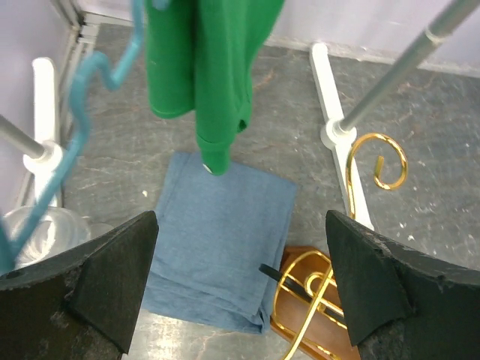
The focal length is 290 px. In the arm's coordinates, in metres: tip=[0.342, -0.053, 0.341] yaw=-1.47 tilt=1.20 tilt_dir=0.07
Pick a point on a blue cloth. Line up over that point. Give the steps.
Blue cloth: pixel (223, 224)
Where the gripper would land: (224, 257)
Gap right in the image ≈ -0.001 m
Gap up in the image ≈ 0.049 m
Image right, in the arm's axes = (cos(yaw), sin(yaw)) = (cos(-1.47), sin(-1.47)) = (0.101, -0.995)
Image up, in the arm's axes = (-sin(yaw), cos(yaw)) = (0.995, 0.101)
Move = gap right × image right + gap up × image up = -0.001 × (0.101, -0.995) + 0.049 × (0.995, 0.101) = (0.049, 0.006) m
New position = tip + move = (0.342, -0.053) + (0.049, 0.006) = (0.391, -0.047) m
Length of the move = √(0.049² + 0.006²) = 0.049 m
Lined up before the move (within 0.02 m)? 0.049 ≥ 0.02, so no
